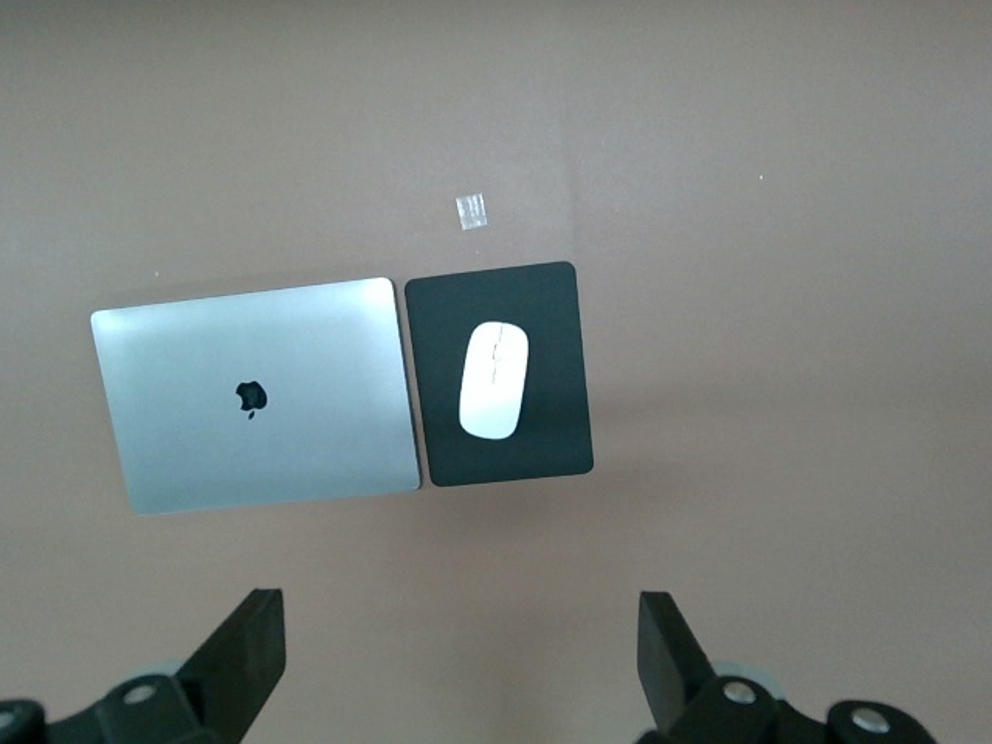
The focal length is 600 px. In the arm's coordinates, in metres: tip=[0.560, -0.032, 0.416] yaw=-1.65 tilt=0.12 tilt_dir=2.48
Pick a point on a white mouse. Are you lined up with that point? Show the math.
White mouse: at (493, 375)
Where the gripper would land: (518, 362)
Offset right in the image ≈ -0.023 m
Offset up in the image ≈ -0.013 m
Image right, in the arm's axes = (cos(yaw), sin(yaw)) = (cos(-1.65), sin(-1.65)) = (-0.079, -0.997)
Image up, in the arm's axes = (-sin(yaw), cos(yaw)) = (0.997, -0.079)
Move = offset right × image right + offset up × image up = -0.023 × (-0.079, -0.997) + (-0.013) × (0.997, -0.079) = (-0.011, 0.024) m
Goal = tip + move = (0.560, -0.032) + (-0.011, 0.024) = (0.549, -0.008) m
Length of the move = √((-0.011)² + 0.024²) = 0.026 m
Lined up (within 0.02 m)? 0.026 ≥ 0.02, so no
